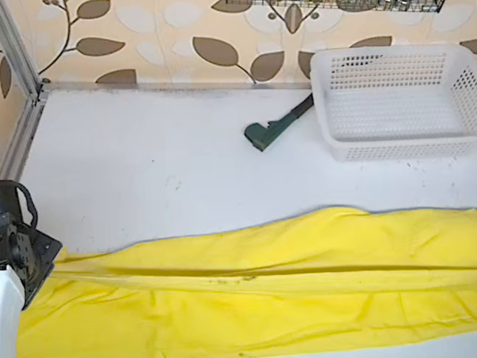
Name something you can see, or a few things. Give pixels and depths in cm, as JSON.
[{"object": "dark green pipe wrench", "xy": [260, 135], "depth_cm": 113.1}, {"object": "white plastic laundry basket", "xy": [402, 102], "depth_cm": 120.7}]
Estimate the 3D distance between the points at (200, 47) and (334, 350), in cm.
66.8
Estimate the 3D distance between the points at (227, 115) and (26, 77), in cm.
46.4
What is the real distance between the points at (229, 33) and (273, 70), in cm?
14.5
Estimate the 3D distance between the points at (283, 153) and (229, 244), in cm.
25.0
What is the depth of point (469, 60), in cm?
115.6
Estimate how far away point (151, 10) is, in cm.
111.1
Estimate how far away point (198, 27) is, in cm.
115.2
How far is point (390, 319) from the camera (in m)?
0.884
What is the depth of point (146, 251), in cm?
96.8
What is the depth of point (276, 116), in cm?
116.1
